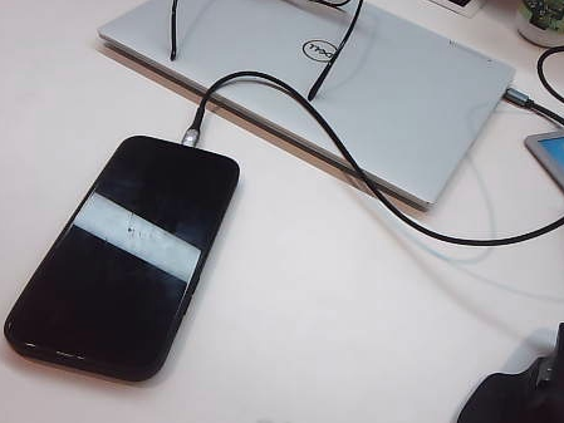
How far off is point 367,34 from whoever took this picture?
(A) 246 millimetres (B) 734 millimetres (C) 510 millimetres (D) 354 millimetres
(C) 510 millimetres
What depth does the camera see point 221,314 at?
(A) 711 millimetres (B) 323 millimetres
(B) 323 millimetres
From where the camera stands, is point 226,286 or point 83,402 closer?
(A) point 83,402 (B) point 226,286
(A) point 83,402
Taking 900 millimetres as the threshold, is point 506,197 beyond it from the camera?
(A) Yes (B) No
(B) No
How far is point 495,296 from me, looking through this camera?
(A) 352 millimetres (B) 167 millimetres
(A) 352 millimetres
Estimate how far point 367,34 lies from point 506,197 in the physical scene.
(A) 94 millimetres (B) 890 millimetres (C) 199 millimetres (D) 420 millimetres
(C) 199 millimetres
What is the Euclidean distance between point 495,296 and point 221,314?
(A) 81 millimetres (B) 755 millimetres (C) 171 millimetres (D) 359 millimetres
(C) 171 millimetres
